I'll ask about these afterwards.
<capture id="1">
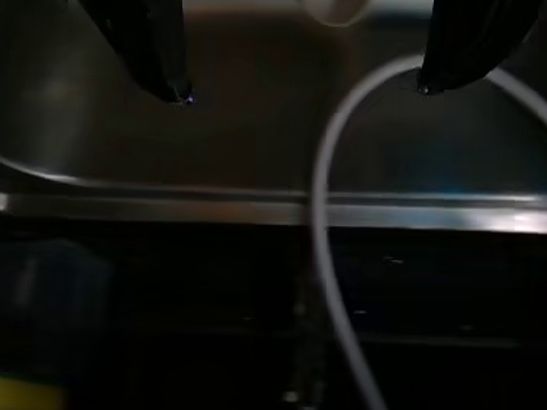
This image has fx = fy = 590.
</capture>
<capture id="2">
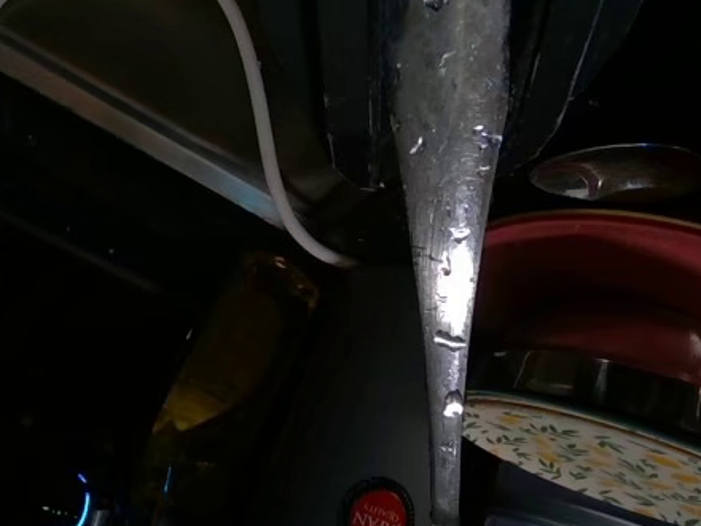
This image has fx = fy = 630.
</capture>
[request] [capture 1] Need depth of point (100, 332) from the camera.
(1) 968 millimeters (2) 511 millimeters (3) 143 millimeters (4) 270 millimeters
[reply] 2
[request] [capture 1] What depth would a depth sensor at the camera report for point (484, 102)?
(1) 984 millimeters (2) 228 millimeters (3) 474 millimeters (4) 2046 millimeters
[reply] 3
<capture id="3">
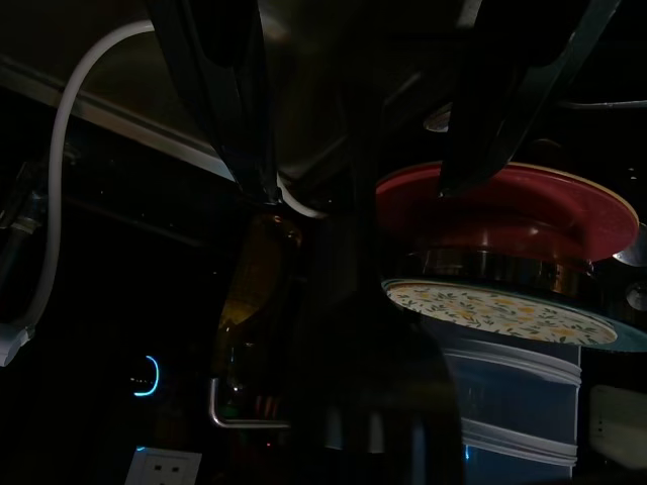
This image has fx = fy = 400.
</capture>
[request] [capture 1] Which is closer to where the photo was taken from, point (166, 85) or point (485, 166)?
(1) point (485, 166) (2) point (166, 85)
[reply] 2
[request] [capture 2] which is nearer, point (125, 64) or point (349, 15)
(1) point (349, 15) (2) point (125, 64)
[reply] 1
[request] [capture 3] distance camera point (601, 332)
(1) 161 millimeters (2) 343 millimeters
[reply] 2
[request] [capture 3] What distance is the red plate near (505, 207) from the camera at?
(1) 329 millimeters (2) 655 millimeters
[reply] 1
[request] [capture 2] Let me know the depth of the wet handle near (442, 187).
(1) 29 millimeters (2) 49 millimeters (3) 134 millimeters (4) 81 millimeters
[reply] 4
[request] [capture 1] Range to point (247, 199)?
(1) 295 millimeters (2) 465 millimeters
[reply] 2
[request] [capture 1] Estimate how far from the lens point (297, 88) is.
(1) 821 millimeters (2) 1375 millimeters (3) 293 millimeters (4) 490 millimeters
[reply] 4
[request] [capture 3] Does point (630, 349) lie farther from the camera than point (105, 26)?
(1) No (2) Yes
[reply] 1
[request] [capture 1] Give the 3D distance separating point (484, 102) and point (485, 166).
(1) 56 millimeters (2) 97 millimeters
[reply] 1
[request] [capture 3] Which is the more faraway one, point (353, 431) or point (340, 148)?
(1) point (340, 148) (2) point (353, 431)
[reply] 1
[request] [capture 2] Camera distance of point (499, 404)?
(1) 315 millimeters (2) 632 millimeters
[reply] 1
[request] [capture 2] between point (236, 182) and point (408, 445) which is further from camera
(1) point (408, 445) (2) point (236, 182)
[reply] 2
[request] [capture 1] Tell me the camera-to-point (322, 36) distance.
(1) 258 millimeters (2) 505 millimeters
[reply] 2
